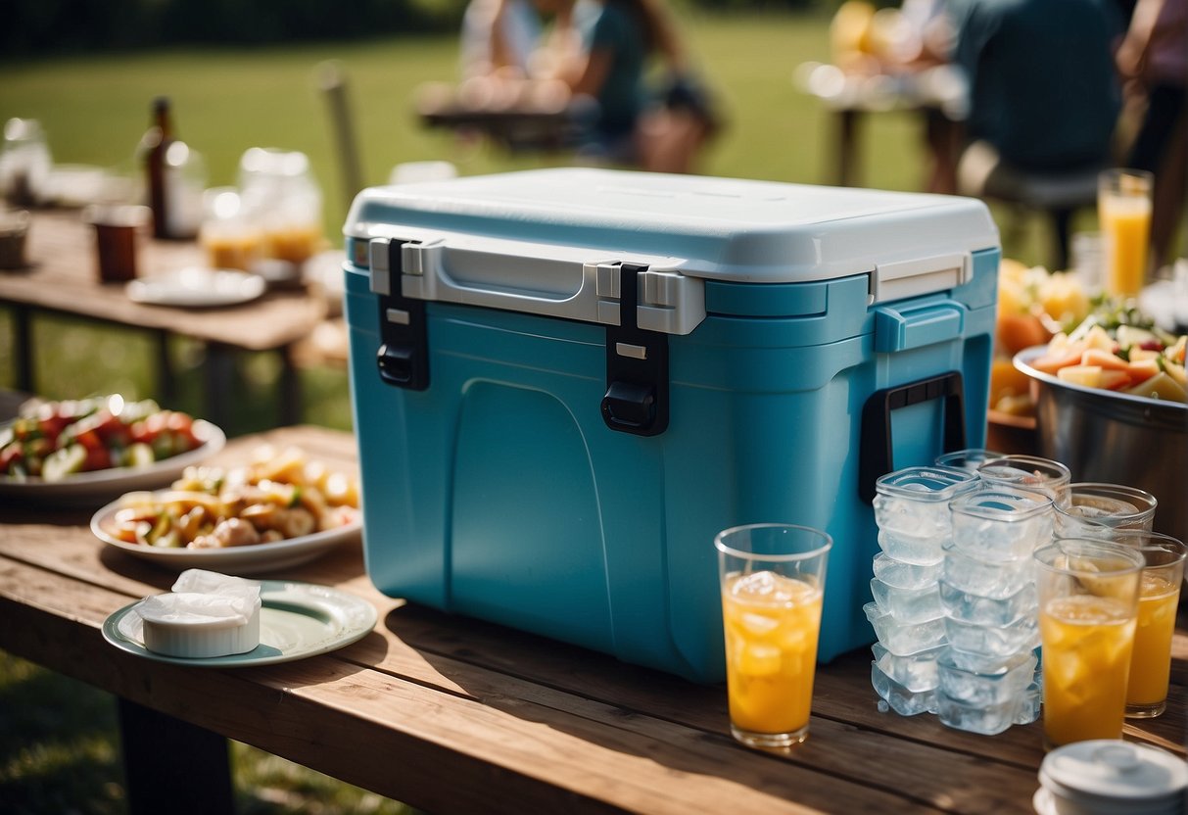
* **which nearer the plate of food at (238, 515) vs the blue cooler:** blue cooler
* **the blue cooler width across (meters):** 0.45
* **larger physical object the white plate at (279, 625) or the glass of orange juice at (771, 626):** white plate
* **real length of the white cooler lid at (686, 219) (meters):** 0.45
